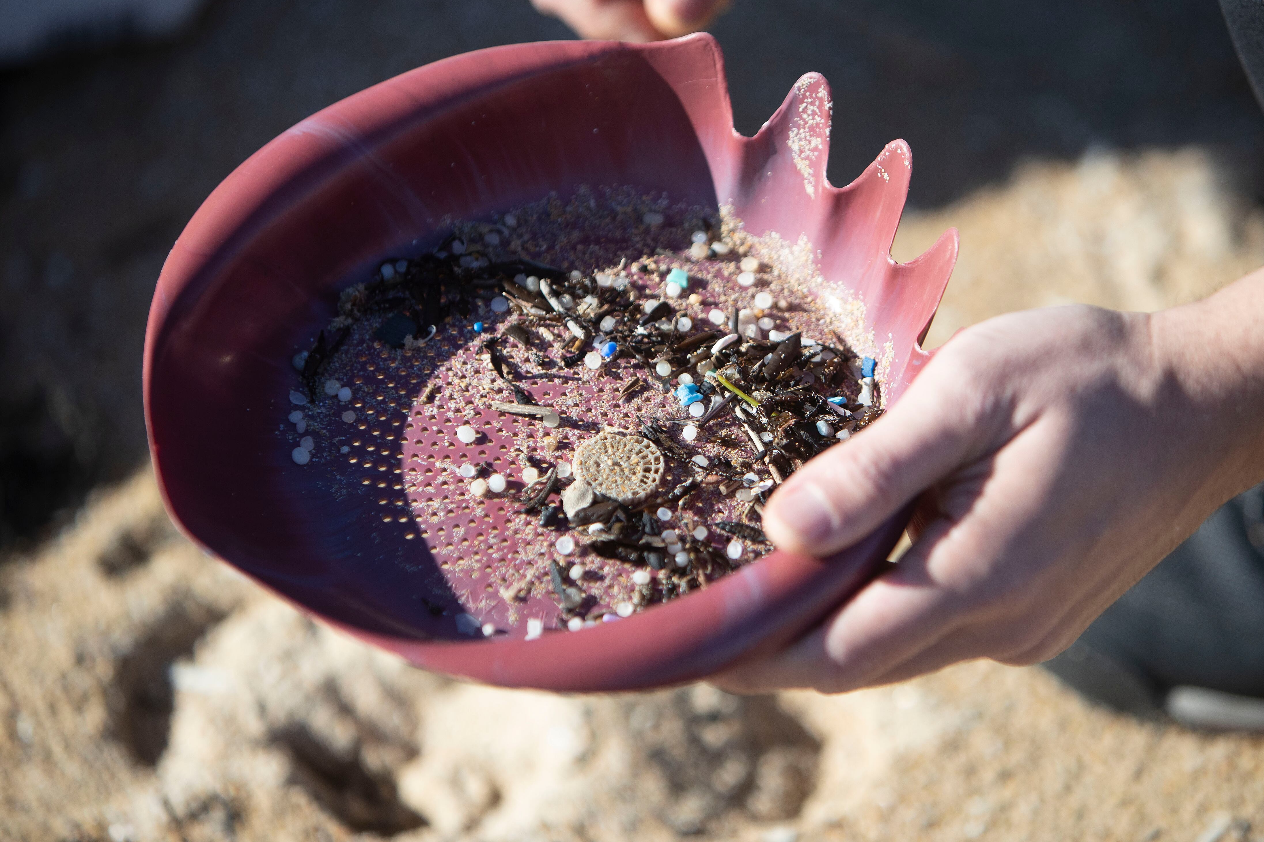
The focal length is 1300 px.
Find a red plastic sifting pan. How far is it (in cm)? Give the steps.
Location: (404, 206)
Endpoints: (150, 442), (905, 178)
Size in the image = √((905 − 150)² + (442 − 178)²) = 800 px
True size ≈ 22.0 cm
Distance = focal length × true size ÷ size in the image = 1300 × 22.0 ÷ 800 = 35.8 cm
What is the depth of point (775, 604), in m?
0.298
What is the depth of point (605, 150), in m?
0.395
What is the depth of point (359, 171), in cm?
36.6
